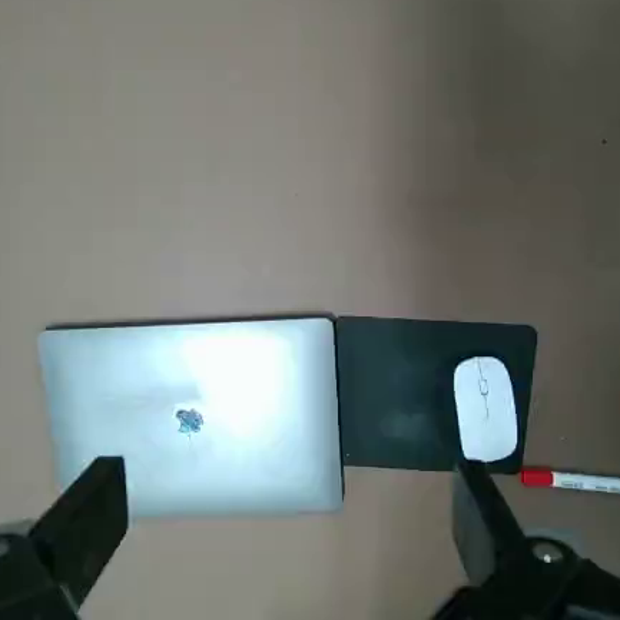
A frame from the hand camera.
Q: Would the gripper still be short of the laptop after advancing 70 cm in the direction it points?
A: no
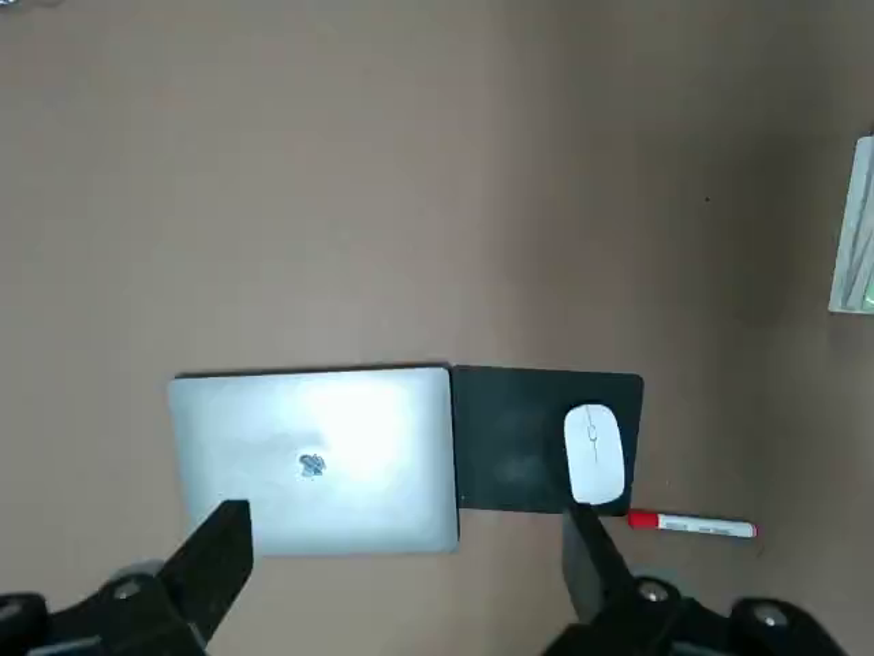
Q: Would the gripper still be short of the laptop after advancing 30 cm in the direction it points?
A: yes
